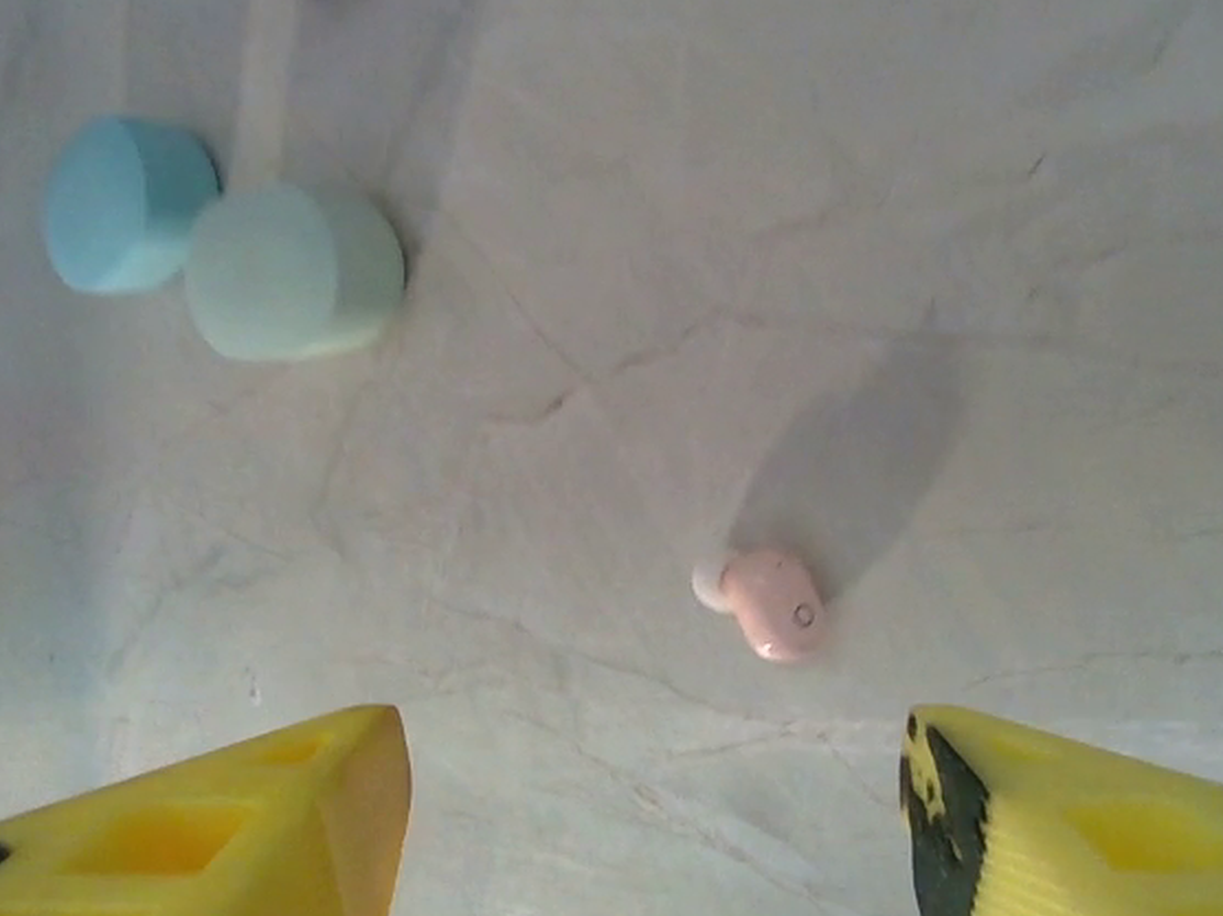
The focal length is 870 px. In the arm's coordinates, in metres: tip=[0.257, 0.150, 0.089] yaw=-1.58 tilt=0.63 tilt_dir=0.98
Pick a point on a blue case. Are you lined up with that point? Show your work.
Blue case: pixel (128, 203)
Going straight down, the gripper lands at: (873, 563)
Offset right in the image ~ -0.192 m
Offset up in the image ~ 0.077 m
Image right, in the arm's axes = (cos(yaw), sin(yaw)) = (cos(-1.58), sin(-1.58)) = (-0.009, -1.000)
Image up, in the arm's axes = (-sin(yaw), cos(yaw)) = (1.000, -0.009)
Move = offset right * image right + offset up * image up = -0.192 * (-0.009, -1.000) + 0.077 * (1.000, -0.009) = (0.079, 0.191) m
Goal = tip + move = (0.257, 0.150) + (0.079, 0.191) = (0.336, 0.341) m
Distance to move = sqrt(0.079**2 + 0.191**2) = 0.207 m
Lined up (within 0.02 m)? 0.207 >= 0.02, so no
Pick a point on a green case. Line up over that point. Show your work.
Green case: pixel (295, 273)
Going straight down, the gripper lands at: (873, 563)
Offset right in the image ~ -0.125 m
Offset up in the image ~ 0.057 m
Image right, in the arm's axes = (cos(yaw), sin(yaw)) = (cos(-1.58), sin(-1.58)) = (-0.009, -1.000)
Image up, in the arm's axes = (-sin(yaw), cos(yaw)) = (1.000, -0.009)
Move = offset right * image right + offset up * image up = -0.125 * (-0.009, -1.000) + 0.057 * (1.000, -0.009) = (0.058, 0.124) m
Goal = tip + move = (0.257, 0.150) + (0.058, 0.124) = (0.315, 0.274) m
Distance to move = sqrt(0.058**2 + 0.124**2) = 0.137 m
Lined up before moving (within 0.02 m)? 0.137 >= 0.02, so no
